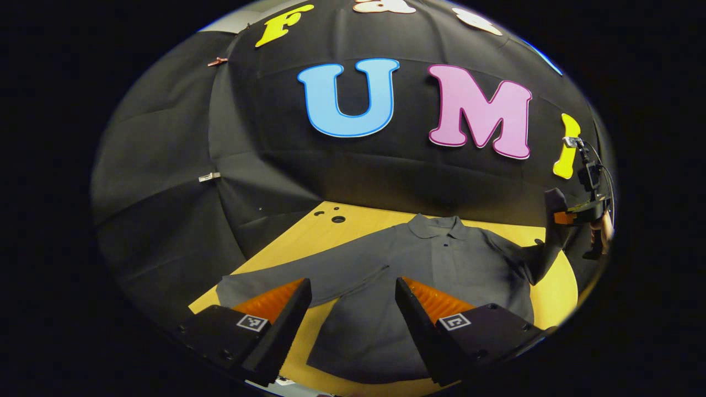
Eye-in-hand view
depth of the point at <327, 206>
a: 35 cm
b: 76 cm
b
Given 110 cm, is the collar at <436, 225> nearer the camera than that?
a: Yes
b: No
a
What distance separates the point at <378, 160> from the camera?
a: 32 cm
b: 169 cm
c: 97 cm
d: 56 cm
d
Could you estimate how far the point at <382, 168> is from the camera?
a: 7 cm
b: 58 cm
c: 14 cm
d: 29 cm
b
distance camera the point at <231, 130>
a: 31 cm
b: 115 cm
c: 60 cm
c
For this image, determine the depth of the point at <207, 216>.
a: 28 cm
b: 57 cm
b
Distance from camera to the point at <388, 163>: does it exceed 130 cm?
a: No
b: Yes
a
